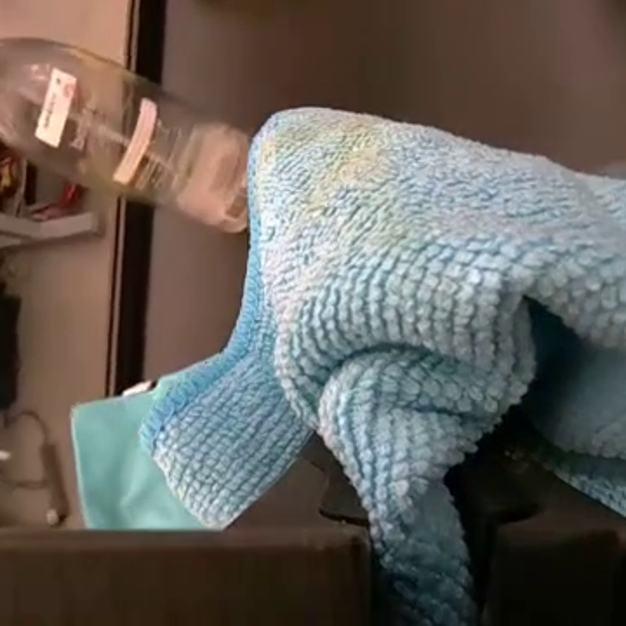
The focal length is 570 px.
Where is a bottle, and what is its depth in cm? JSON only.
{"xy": [93, 122], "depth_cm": 32.1}
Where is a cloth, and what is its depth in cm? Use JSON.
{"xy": [463, 266], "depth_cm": 7.0}
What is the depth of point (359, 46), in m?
0.402
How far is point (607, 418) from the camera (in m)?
0.082
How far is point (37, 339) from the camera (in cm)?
219.0
